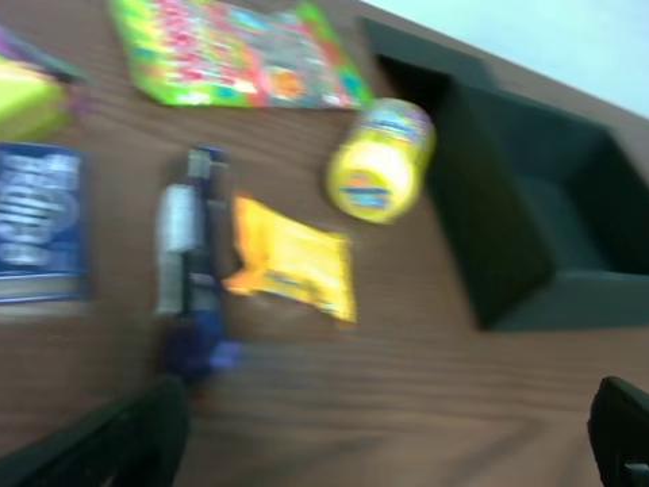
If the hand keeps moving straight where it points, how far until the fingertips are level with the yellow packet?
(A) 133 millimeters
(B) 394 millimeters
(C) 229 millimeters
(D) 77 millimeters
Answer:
A
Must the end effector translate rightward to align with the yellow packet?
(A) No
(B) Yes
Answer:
A
